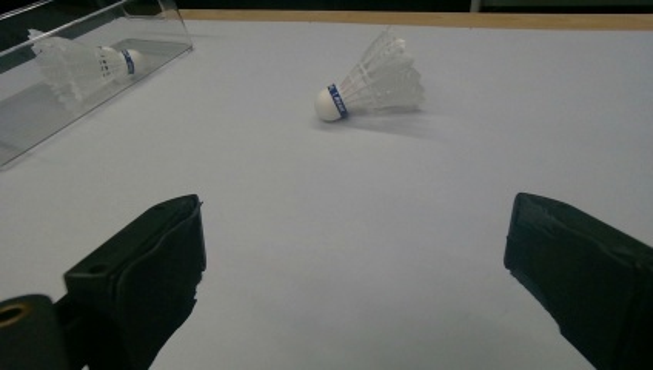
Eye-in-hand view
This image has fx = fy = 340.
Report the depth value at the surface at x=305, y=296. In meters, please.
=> 0.168 meters
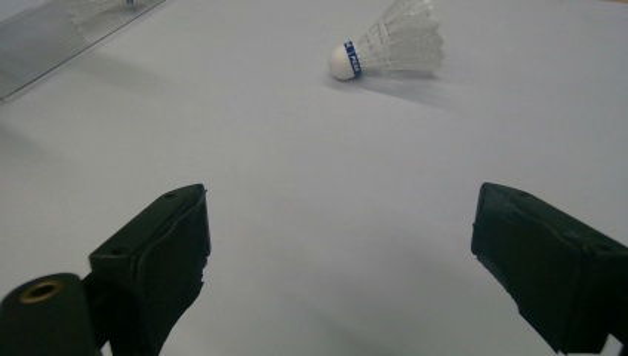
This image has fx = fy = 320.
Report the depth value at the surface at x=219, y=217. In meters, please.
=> 0.191 meters
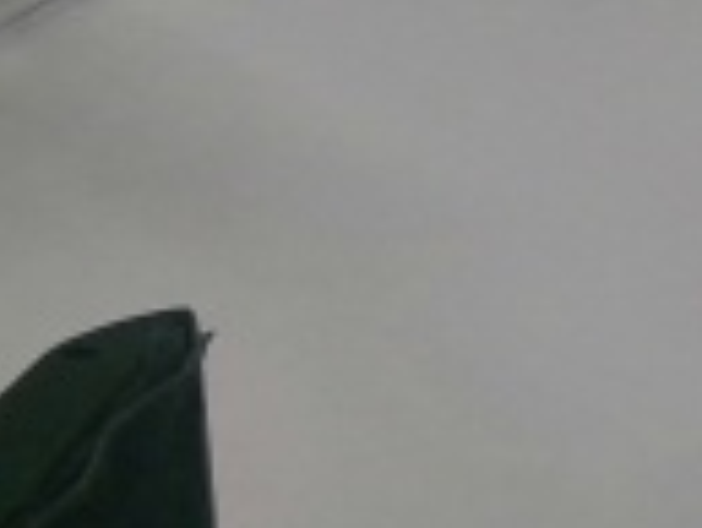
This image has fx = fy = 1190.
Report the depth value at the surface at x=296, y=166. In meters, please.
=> 0.318 meters
